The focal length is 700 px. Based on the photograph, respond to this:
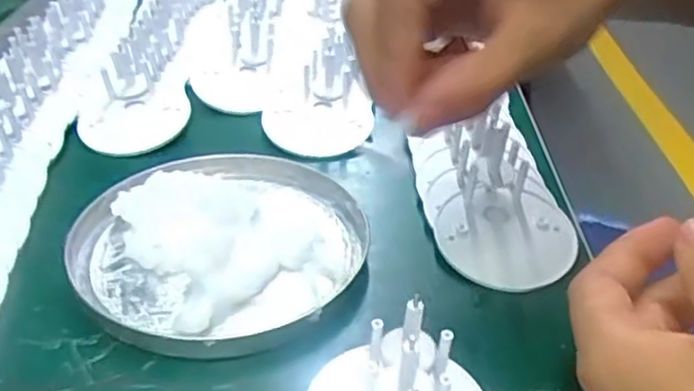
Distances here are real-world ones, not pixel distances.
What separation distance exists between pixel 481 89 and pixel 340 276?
0.107 m

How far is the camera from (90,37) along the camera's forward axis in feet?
1.622

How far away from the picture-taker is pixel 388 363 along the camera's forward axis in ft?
0.796

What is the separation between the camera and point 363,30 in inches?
9.57

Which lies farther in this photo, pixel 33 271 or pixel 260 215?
pixel 260 215

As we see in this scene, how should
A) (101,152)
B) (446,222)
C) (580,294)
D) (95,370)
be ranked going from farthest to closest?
(101,152) → (446,222) → (95,370) → (580,294)

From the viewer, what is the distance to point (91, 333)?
0.269 meters

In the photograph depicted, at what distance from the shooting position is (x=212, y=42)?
0.530 m

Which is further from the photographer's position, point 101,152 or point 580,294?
point 101,152

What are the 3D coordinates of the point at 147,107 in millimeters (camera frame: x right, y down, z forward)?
(-120, -53, 415)

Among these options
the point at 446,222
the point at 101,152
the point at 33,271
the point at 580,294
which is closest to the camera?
the point at 580,294

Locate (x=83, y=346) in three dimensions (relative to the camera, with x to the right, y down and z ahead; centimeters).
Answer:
(-10.1, 5.7, 26.5)

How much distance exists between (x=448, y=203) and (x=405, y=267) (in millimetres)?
39

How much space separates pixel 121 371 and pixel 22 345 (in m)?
0.042

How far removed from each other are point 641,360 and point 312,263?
0.149 metres

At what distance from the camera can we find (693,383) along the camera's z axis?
0.181 m

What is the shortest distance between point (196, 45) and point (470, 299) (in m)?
0.314

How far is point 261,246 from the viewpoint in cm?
31.3

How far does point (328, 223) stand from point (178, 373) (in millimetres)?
108

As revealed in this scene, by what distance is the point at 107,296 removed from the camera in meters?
0.288

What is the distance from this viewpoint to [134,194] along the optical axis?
331mm

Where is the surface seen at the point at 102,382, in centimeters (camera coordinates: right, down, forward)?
(-8.8, 6.8, 25.0)

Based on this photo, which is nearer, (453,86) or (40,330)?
(453,86)
